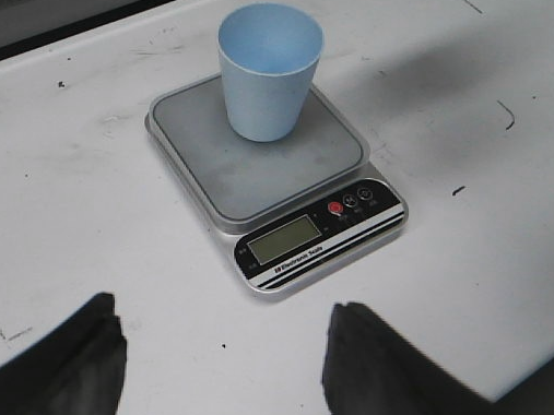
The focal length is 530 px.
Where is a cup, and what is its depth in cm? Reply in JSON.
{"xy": [271, 43], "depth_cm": 41.4}
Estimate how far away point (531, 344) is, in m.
0.382
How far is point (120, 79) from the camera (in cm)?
52.0
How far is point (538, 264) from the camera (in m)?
0.418
